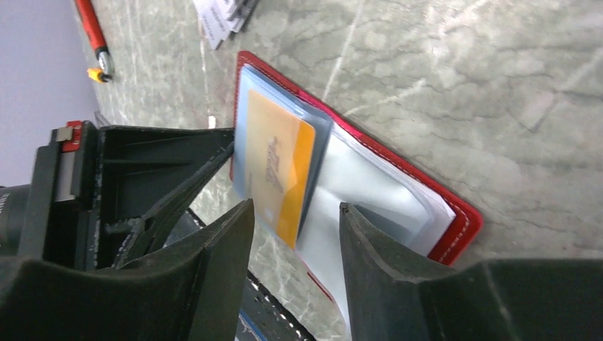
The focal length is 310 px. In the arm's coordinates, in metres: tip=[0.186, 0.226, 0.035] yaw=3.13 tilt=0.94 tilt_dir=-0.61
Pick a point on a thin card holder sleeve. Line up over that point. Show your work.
Thin card holder sleeve: pixel (466, 225)
Going straight down, the gripper lands at: (324, 195)
Offset right in the picture ≈ 0.068 m
Offset up in the picture ≈ 0.013 m, after correcting for the viewing angle (in raw pixels, the point is below the landing spot)
Picture right, in the arm's axes = (cos(yaw), sin(yaw)) = (cos(3.13), sin(3.13)) = (-1.000, 0.012)
Picture up, in the arm's axes = (-sin(yaw), cos(yaw)) = (-0.012, -1.000)
Move = offset right * picture right + offset up * picture up = 0.068 * (-1.000, 0.012) + 0.013 * (-0.012, -1.000) = (-0.068, -0.012) m
New position = tip + move = (0.186, 0.226) + (-0.068, -0.012) = (0.118, 0.214) m
Distance to move = sqrt((-0.068)^2 + (-0.012)^2) = 0.069 m
Lined up already (within 0.02 m)? 0.069 >= 0.02, so no
